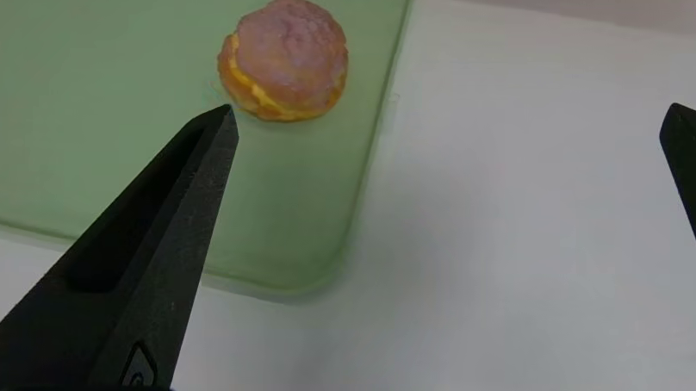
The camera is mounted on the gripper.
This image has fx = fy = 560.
Find the true width of the bun. Use mm.
79
When you look at this picture and think about how far things are from the camera, which would you say is nearer, the green tray or the bun?
bun
